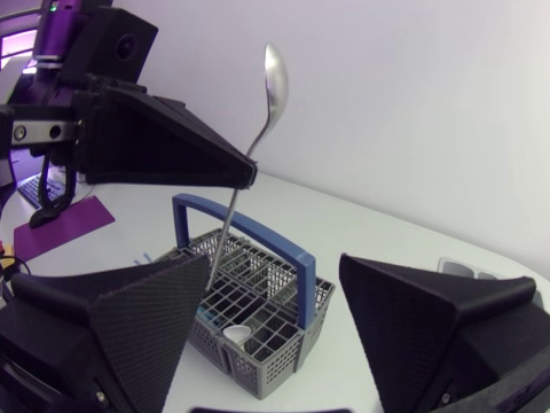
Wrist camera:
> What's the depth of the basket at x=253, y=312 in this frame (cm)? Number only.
28.9
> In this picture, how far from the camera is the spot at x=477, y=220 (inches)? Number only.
22.2
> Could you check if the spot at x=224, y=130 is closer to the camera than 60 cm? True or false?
false
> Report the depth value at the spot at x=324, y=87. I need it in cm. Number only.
71.6
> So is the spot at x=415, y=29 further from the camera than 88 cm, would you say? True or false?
false
